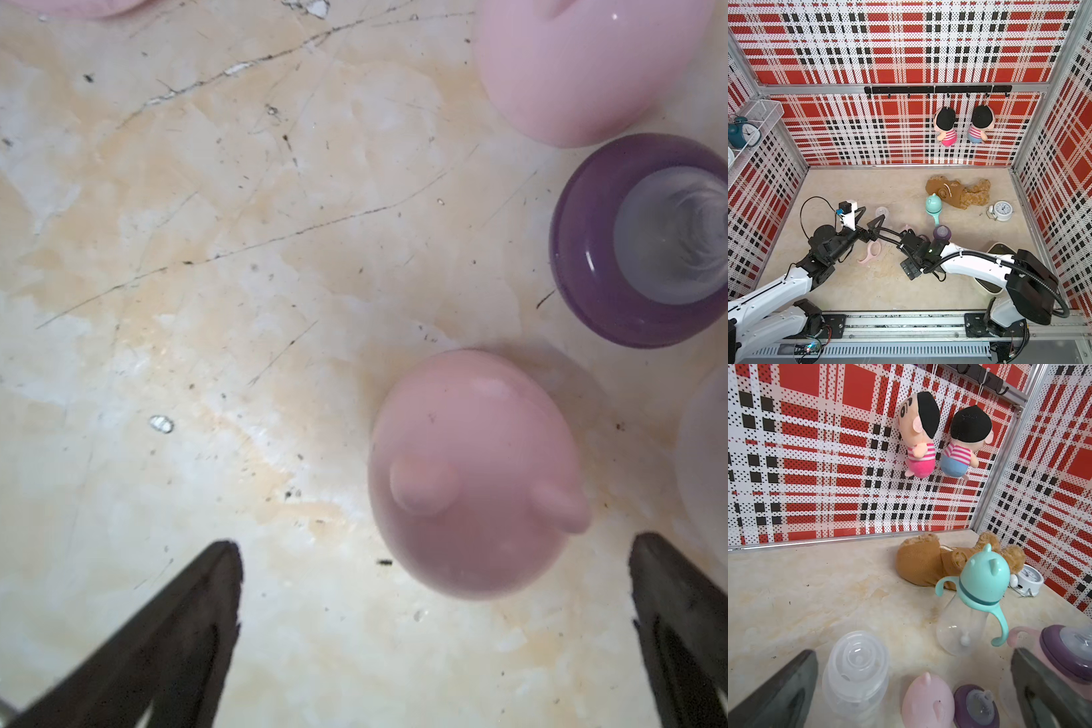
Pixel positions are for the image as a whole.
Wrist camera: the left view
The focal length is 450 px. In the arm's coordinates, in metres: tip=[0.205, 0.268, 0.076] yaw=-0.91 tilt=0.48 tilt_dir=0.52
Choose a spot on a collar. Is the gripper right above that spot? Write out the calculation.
Collar: pixel (650, 242)
Going straight down, the gripper lands at: (429, 541)
Offset right in the image ~ 0.069 m
Offset up in the image ~ 0.074 m
Image right, in the arm's axes = (cos(yaw), sin(yaw)) = (cos(-0.91), sin(-0.91)) = (0.614, -0.790)
Image up, in the arm's axes = (-sin(yaw), cos(yaw)) = (0.790, 0.614)
Move = offset right * image right + offset up * image up = 0.069 * (0.614, -0.790) + 0.074 * (0.790, 0.614) = (0.101, -0.009) m
Goal = tip + move = (0.205, 0.268) + (0.101, -0.009) = (0.306, 0.259) m
Length of the move = sqrt(0.101**2 + (-0.009)**2) = 0.101 m
Lined up (within 0.02 m)? 0.101 >= 0.02, so no
